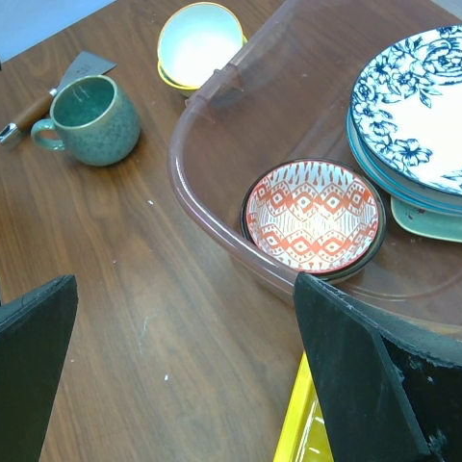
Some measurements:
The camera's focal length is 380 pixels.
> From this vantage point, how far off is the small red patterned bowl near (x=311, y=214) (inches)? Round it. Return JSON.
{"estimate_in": 16}
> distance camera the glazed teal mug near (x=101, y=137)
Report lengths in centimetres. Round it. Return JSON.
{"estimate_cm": 47}
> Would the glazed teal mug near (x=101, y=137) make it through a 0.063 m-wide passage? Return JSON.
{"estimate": false}
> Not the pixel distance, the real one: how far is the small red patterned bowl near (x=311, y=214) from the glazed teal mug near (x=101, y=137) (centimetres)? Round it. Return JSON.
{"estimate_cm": 27}
